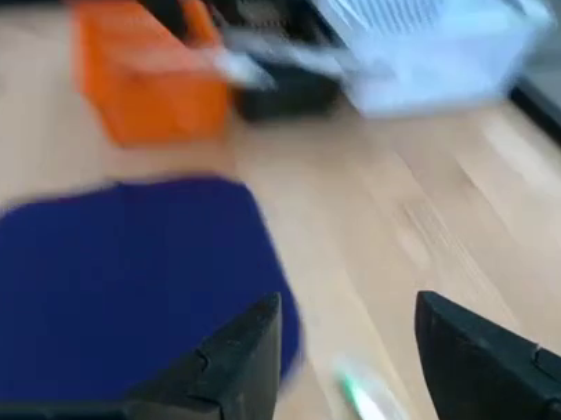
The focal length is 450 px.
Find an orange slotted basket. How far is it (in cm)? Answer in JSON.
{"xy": [152, 84], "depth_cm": 32.1}
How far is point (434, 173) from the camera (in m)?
0.377
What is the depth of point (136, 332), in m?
0.257
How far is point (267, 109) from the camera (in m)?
0.379
